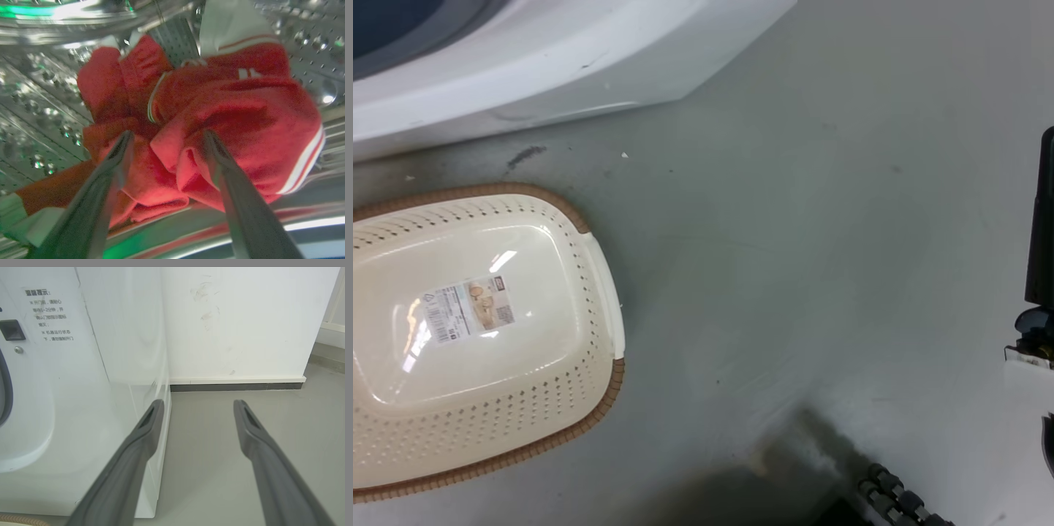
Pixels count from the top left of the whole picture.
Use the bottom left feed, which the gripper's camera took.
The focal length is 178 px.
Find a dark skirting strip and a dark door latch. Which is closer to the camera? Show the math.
Dark skirting strip: pixel (236, 387), depth ≈ 92.6 cm
Dark door latch: pixel (11, 329), depth ≈ 18.3 cm
Comparison: 18.3 < 92.6
Answer: dark door latch
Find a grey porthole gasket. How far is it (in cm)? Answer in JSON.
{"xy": [3, 386], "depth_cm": 22.4}
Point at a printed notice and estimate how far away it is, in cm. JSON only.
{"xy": [47, 313], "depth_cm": 15.9}
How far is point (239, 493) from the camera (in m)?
0.507
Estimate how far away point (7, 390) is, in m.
0.231
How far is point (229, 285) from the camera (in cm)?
69.3
